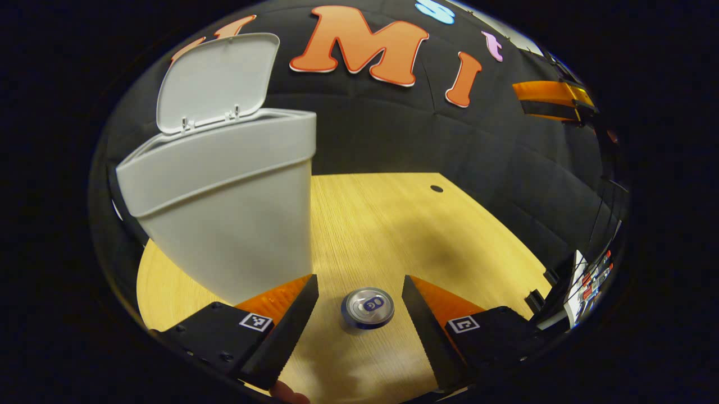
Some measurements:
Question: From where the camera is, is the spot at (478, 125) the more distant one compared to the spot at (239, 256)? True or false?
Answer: True

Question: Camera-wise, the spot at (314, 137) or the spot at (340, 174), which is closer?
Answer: The spot at (314, 137)

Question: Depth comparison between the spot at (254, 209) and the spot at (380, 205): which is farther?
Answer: The spot at (380, 205)

